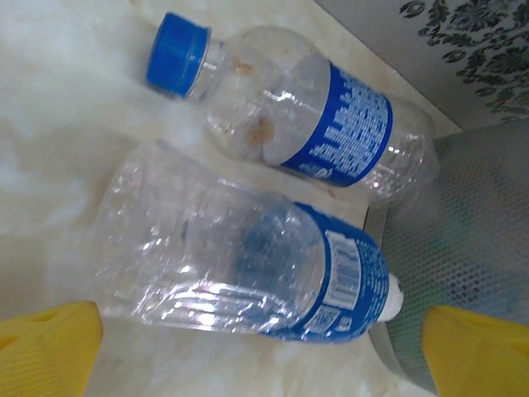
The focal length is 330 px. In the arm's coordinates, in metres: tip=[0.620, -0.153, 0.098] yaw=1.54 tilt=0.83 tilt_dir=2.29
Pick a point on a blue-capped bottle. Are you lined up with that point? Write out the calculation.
Blue-capped bottle: pixel (306, 116)
Where the gripper would land if it went straight down: (163, 282)
Gap right in the image ≈ 0.041 m
Gap up in the image ≈ 0.074 m
Image right, in the arm's axes = (cos(yaw), sin(yaw)) = (cos(1.54), sin(1.54)) = (0.031, 1.000)
Image up, in the arm's axes = (-sin(yaw), cos(yaw)) = (-1.000, 0.031)
Move = gap right · image right + gap up · image up = 0.041 · (0.031, 1.000) + 0.074 · (-1.000, 0.031) = (-0.073, 0.043) m
Target = tip + move = (0.620, -0.153) + (-0.073, 0.043) = (0.547, -0.110) m
Length of the move = √((-0.073)² + 0.043²) = 0.085 m
Lined up (within 0.02 m)? 0.085 ≥ 0.02, so no
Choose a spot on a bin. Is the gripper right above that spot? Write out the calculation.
Bin: pixel (475, 215)
Where the gripper would land if it went straight down: (163, 282)
Gap right in the image ≈ 0.146 m
Gap up in the image ≈ 0.033 m
Image right, in the arm's axes = (cos(yaw), sin(yaw)) = (cos(1.54), sin(1.54)) = (0.031, 1.000)
Image up, in the arm's axes = (-sin(yaw), cos(yaw)) = (-1.000, 0.031)
Move = gap right · image right + gap up · image up = 0.146 · (0.031, 1.000) + 0.033 · (-1.000, 0.031) = (-0.028, 0.147) m
Target = tip + move = (0.620, -0.153) + (-0.028, 0.147) = (0.592, -0.006) m
Length of the move = √((-0.028)² + 0.147²) = 0.150 m
Lined up (within 0.02 m)? 0.150 ≥ 0.02, so no
